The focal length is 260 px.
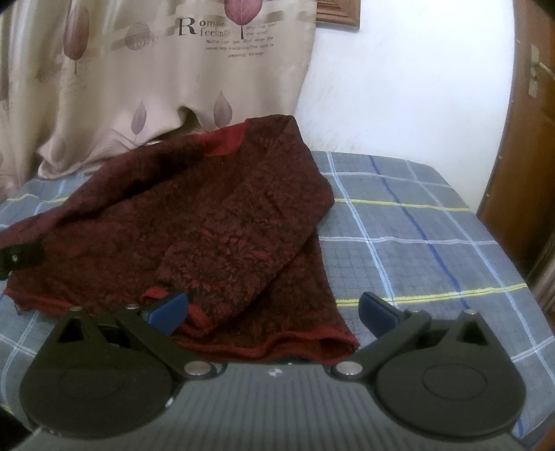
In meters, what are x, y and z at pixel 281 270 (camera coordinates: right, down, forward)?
(0.002, 0.034, 0.245)

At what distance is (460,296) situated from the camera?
255 millimetres

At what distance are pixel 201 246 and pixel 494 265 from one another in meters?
0.414

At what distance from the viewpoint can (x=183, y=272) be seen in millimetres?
213

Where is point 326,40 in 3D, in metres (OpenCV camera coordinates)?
(0.103, -0.423, 0.441)

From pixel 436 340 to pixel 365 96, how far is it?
0.581 meters

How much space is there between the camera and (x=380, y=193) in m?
0.445

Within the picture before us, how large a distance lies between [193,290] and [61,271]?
0.638 feet

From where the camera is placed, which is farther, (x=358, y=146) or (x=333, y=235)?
(x=358, y=146)

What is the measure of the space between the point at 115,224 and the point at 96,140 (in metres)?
0.428

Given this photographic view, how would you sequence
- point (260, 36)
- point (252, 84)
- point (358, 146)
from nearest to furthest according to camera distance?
point (260, 36)
point (252, 84)
point (358, 146)

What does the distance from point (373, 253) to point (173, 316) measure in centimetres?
26.9

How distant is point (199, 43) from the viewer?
385mm

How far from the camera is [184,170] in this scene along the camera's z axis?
0.435 metres

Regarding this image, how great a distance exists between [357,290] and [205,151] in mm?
392

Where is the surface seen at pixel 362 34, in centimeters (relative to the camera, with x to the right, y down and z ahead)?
(18.3, -44.2, 42.6)

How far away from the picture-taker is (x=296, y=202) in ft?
1.083

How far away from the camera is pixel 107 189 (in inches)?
12.74

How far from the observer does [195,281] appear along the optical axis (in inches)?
8.11

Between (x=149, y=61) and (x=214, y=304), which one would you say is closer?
(x=214, y=304)

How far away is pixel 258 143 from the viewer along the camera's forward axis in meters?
0.496

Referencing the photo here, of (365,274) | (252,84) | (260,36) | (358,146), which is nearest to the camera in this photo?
(365,274)

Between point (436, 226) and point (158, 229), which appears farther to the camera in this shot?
point (436, 226)
